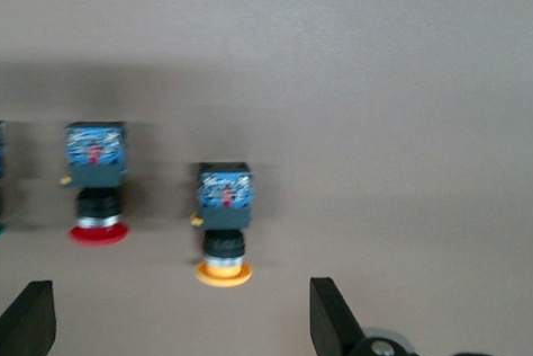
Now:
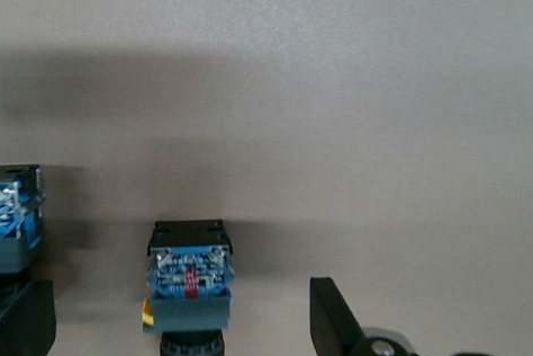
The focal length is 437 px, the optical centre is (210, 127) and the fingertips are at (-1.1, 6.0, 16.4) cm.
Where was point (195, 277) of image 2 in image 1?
[229, 193]
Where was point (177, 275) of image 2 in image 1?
[217, 192]
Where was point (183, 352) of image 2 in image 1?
[219, 243]
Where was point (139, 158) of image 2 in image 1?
[191, 118]
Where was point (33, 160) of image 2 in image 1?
[121, 118]
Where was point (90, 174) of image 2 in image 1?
[158, 128]
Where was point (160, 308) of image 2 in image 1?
[205, 213]
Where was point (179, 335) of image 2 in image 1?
[216, 231]
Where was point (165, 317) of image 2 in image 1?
[208, 219]
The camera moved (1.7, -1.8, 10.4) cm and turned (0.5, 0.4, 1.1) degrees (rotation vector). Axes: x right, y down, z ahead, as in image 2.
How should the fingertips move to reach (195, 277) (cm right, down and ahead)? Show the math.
In image 1: (229, 193)
Lens distortion: small
Without the rotation = (229, 193) rotated by (-0.5, -0.4, -1.1) degrees = (227, 197)
Shift in y = 197 - 277 = -80 px
Pixels from centre = 197 - 127 = 70 px
Depth = (focal length · move down - pixels from centre · move ahead) / shift = (437 · (-1.8) - 70 · 10.4) / (-80) = (-786.6 - 728) / (-80) = -1514.6 / (-80) = 18.9 cm
Right of the camera = (x - centre x) · depth / focal length = (195 - 210) · 18.9 / 437 = -0.6 cm
Down from the camera = (y - centre y) · depth / focal length = (277 - 127) · 18.9 / 437 = 6.5 cm
Offset = (right, down, depth) - fingertips = (-0.6, 6.5, 18.9) - (-1.1, 6.0, 16.4) = (0.5, 0.5, 2.5) cm
If I closed now, would that point be between the fingertips? no
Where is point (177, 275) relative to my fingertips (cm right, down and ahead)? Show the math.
In image 1: (217, 192)
Lens distortion: small
Without the rotation = (217, 192) rotated by (-0.5, -0.4, -1.1) degrees = (215, 196)
Shift in y = 196 - 275 = -79 px
Pixels from centre = 196 - 127 = 69 px
Depth = (focal length · move down - pixels from centre · move ahead) / shift = (437 · (-1.8) - 69 · 10.4) / (-79) = (-786.6 - 717.6) / (-79) = -1504.2 / (-79) = 19.0 cm
Right of the camera = (x - centre x) · depth / focal length = (177 - 210) · 19.0 / 437 = -1.4 cm
Down from the camera = (y - centre y) · depth / focal length = (275 - 127) · 19.0 / 437 = 6.4 cm
Offset = (right, down, depth) - fingertips = (-1.4, 6.4, 19.0) - (-1.1, 6.0, 16.4) = (-0.3, 0.4, 2.6) cm
If I closed now, would that point be between the fingertips? no
